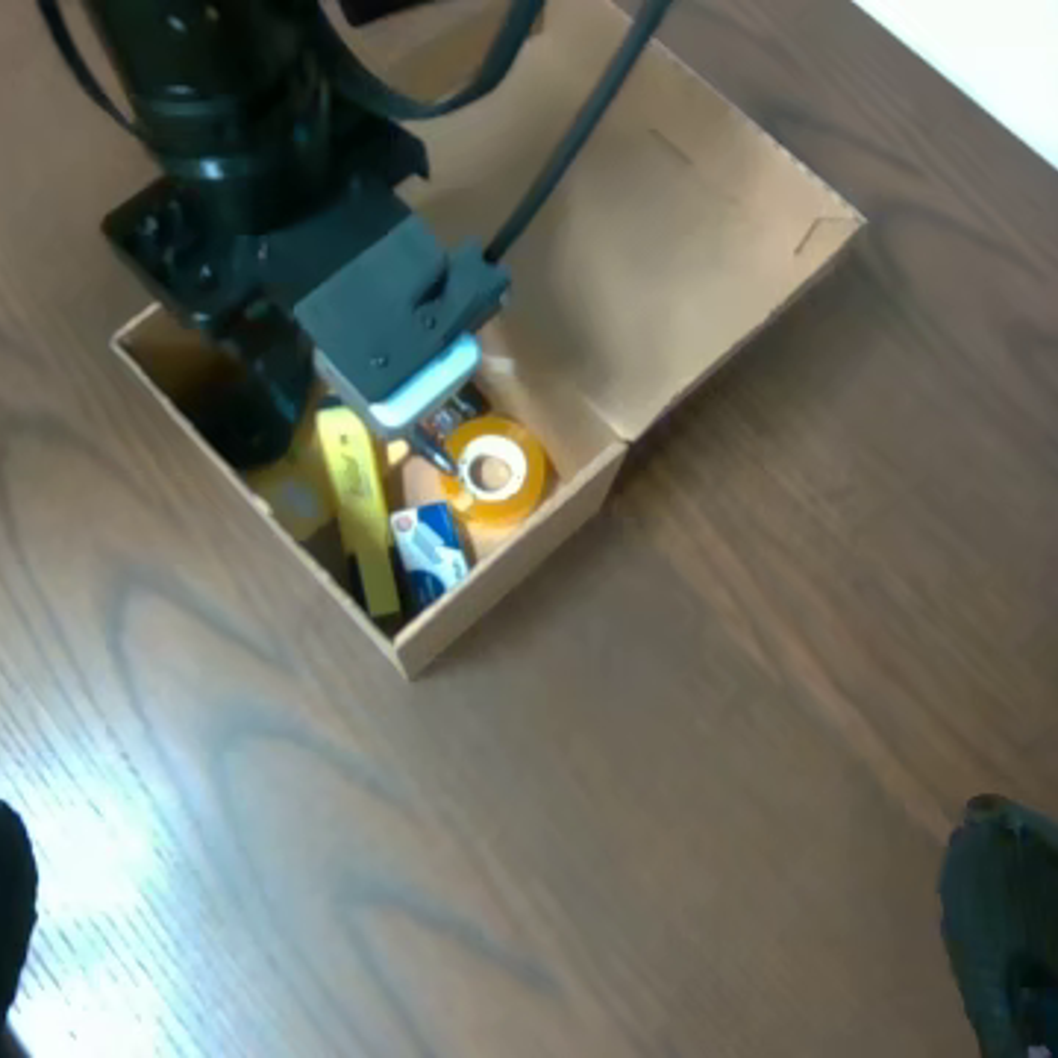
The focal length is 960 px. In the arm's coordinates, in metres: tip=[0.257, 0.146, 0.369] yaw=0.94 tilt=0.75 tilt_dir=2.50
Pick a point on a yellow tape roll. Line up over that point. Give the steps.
Yellow tape roll: at (498, 483)
Going straight down, the gripper lands at: (467, 852)
Error right in the picture ≈ 0.013 m
Error up in the picture ≈ 0.182 m
Picture right, in the arm's axes = (cos(yaw), sin(yaw)) = (cos(0.94), sin(0.94)) = (0.590, 0.808)
Picture up, in the arm's axes = (-sin(yaw), cos(yaw)) = (-0.808, 0.590)
Move = error right × picture right + error up × picture up = 0.013 × (0.590, 0.808) + 0.182 × (-0.808, 0.590) = (-0.139, 0.118) m
New position = tip + move = (0.257, 0.146) + (-0.139, 0.118) = (0.118, 0.264) m
Length of the move = √((-0.139)² + 0.118²) = 0.182 m
Lined up before moving (within 0.02 m)? 0.182 ≥ 0.02, so no
